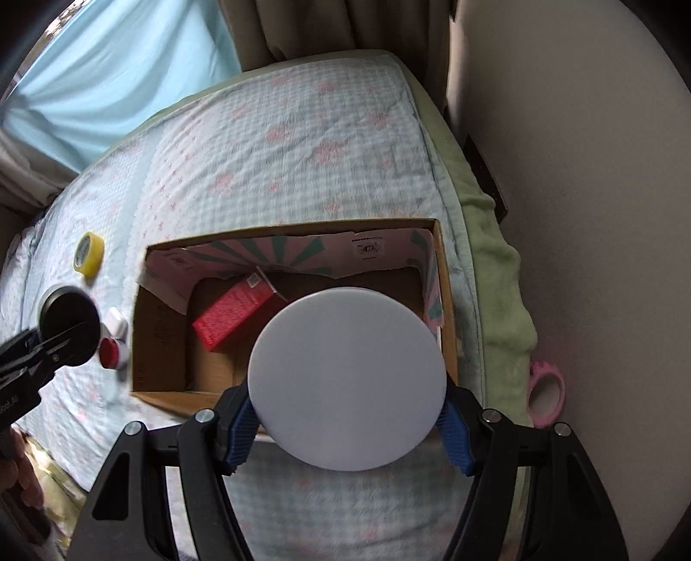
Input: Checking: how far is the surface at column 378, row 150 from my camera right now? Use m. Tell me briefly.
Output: 0.330 m.
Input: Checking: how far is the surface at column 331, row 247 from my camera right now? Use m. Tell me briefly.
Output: 0.229 m.
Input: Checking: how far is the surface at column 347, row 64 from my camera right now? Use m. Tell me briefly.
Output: 0.407 m.
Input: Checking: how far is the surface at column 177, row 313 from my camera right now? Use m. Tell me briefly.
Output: 0.280 m.
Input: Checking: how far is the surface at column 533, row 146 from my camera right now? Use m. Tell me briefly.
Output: 0.309 m.
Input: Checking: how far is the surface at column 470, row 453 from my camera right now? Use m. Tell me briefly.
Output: 0.061 m.
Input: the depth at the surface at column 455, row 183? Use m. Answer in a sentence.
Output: I'd estimate 0.310 m.
